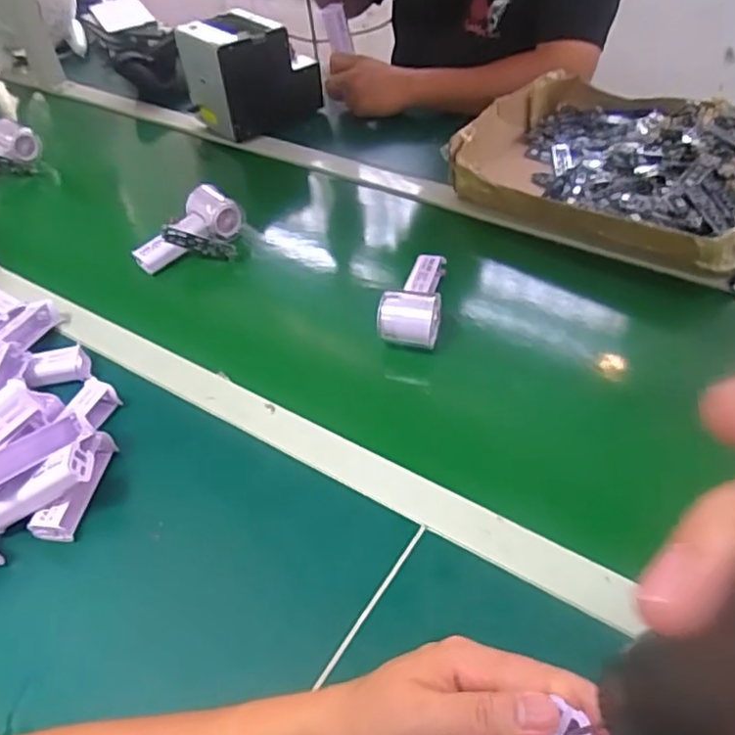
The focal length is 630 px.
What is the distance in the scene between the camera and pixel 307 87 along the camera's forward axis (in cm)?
104.7

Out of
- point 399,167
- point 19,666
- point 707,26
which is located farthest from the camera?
point 707,26

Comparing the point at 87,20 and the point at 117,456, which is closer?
the point at 117,456

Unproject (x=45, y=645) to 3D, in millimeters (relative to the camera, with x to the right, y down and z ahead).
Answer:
(-254, 220, 492)

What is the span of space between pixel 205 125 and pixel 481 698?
1014 mm

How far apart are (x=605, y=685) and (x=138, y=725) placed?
29.0 cm

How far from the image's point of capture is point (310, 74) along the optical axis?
41.55 inches

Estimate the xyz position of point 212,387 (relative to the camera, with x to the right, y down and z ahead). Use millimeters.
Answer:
(-159, 21, 650)

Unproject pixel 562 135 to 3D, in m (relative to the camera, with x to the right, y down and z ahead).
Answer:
(0.293, -0.347, 0.955)

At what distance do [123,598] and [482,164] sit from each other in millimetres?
718

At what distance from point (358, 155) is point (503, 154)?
217 millimetres

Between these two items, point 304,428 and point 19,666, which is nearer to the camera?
point 19,666

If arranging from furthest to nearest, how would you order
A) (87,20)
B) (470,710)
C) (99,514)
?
(87,20) > (99,514) > (470,710)

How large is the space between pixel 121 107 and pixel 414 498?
0.993 metres

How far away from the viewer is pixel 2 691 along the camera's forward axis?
1.540 ft

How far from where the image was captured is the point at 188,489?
21.93 inches

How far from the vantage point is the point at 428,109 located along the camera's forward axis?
3.390 feet

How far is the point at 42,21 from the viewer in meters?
1.272

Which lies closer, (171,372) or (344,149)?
(171,372)

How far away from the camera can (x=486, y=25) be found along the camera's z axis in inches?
42.90

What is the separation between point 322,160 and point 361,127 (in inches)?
4.66

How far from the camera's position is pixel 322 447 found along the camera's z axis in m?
0.594

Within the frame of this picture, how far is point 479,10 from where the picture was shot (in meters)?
1.091
